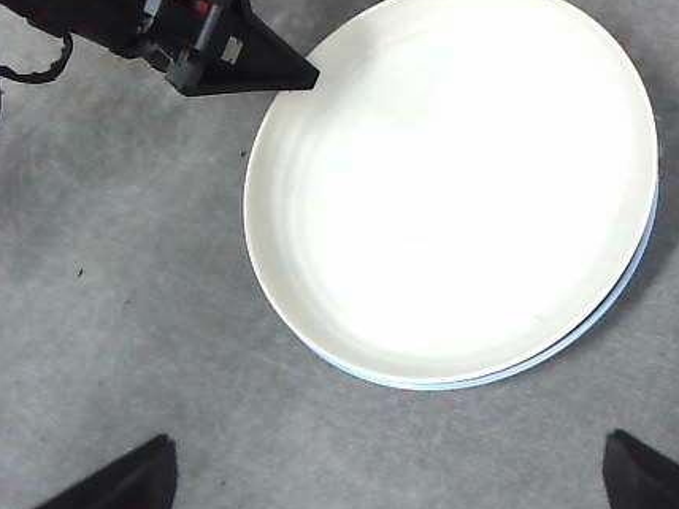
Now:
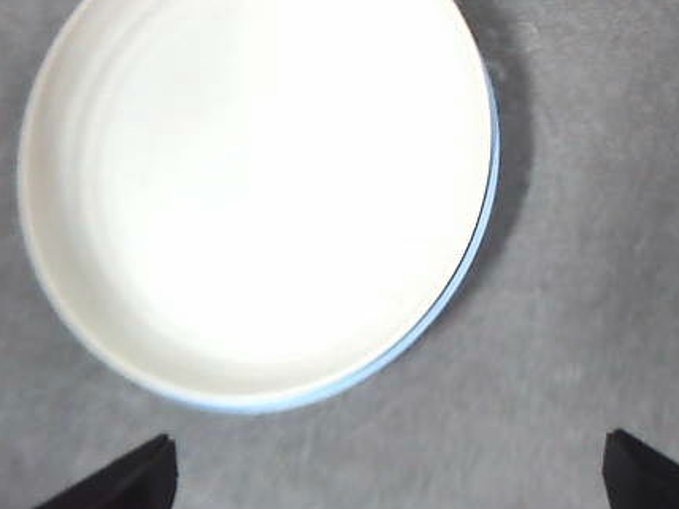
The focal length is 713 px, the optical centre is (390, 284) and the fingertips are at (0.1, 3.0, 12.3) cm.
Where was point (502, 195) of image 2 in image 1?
[651, 250]
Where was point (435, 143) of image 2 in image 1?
[596, 197]
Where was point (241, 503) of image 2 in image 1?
[373, 474]
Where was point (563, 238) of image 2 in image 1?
out of view
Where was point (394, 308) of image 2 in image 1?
[537, 324]
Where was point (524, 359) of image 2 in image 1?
[650, 392]
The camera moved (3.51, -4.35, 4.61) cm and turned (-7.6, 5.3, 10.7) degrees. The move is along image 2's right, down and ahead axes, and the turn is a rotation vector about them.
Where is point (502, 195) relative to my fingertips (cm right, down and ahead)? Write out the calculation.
Same point in image 1: (651, 250)
Lens distortion: small
Without the rotation = (651, 250) rotated by (7.6, -5.3, -10.7) degrees = (564, 115)
Disparity in y = 115 - 195 = -80 px
Pixels from centre = 115 - 284 = -169 px
Depth = (focal length * move down - pixels from centre * move ahead) / disparity = (713 * (-4.35) - (-169) * 4.61) / (-80) = (-3101.55 - (-779.09)) / (-80) = -2322.46 / (-80) = 29.0 cm
Right of the camera = (x - centre x) * depth / focal length = (502 - 390) * 29.0 / 713 = 4.6 cm
Down from the camera = (y - centre y) * depth / focal length = (195 - 284) * 29.0 / 713 = -3.6 cm
Offset = (right, down, depth) - fingertips = (4.6, -3.6, 29.0) - (0.1, 3.0, 12.3) = (4.5, -6.6, 16.7) cm
Between the fingers? no
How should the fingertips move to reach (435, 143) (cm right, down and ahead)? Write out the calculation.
Same point in image 1: (596, 197)
Lens distortion: small
Without the rotation = (596, 197) rotated by (7.6, -5.3, -10.7) degrees = (503, 71)
Disparity in y = 71 - 143 = -72 px
Pixels from centre = 71 - 284 = -213 px
Depth = (focal length * move down - pixels from centre * move ahead) / disparity = (713 * (-4.35) - (-213) * 4.61) / (-72) = (-3101.55 - (-981.93)) / (-72) = -2119.62 / (-72) = 29.4 cm
Right of the camera = (x - centre x) * depth / focal length = (435 - 390) * 29.4 / 713 = 1.9 cm
Down from the camera = (y - centre y) * depth / focal length = (143 - 284) * 29.4 / 713 = -5.8 cm
Offset = (right, down, depth) - fingertips = (1.9, -5.8, 29.4) - (0.1, 3.0, 12.3) = (1.8, -8.8, 17.1) cm
Between the fingers? no
